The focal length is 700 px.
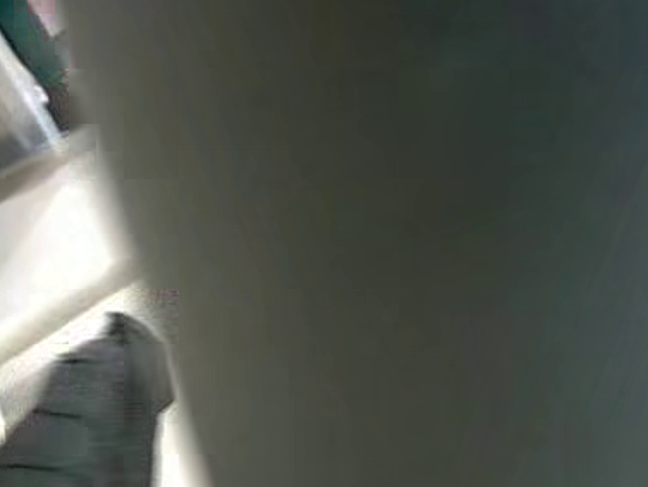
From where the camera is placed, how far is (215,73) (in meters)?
0.050

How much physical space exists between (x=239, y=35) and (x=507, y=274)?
2.6cm

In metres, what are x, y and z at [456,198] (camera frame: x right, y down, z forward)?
(0.010, -0.003, 0.052)

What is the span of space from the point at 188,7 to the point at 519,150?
0.025 metres

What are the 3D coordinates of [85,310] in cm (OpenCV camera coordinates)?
(-25.4, 7.2, 74.0)

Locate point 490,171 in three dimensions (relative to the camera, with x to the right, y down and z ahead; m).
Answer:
(0.012, -0.005, 0.051)

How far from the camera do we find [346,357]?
5.7 cm

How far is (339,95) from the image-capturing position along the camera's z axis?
5.0 centimetres

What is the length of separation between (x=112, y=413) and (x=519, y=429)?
0.045m

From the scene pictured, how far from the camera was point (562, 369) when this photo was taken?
5.6cm

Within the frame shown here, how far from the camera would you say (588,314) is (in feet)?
0.177

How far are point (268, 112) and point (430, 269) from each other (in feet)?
0.055

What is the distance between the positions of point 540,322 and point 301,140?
0.023 meters

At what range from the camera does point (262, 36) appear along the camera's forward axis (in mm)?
49

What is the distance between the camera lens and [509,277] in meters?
0.053

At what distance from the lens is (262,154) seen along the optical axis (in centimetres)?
5.2

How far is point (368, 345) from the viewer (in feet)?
0.185

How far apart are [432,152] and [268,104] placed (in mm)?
12
